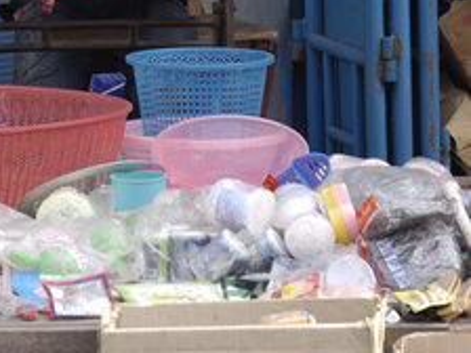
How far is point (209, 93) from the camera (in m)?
6.01
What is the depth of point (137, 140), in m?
5.67
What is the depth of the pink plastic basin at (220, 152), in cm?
531.6
